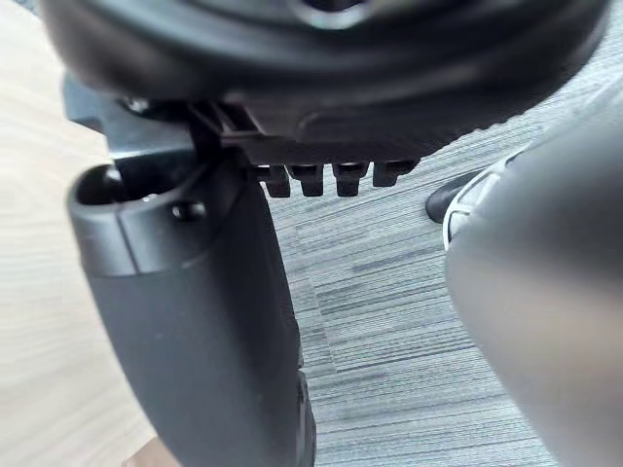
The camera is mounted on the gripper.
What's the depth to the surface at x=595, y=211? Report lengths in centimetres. 8.7 centimetres.
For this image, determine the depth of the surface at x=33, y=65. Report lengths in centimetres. 25.2 centimetres.
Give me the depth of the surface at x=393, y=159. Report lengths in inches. 3.2 inches.
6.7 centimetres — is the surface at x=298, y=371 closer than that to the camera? No.
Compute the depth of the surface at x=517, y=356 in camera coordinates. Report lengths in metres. 0.110 metres.
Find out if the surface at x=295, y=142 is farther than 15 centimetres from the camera No.
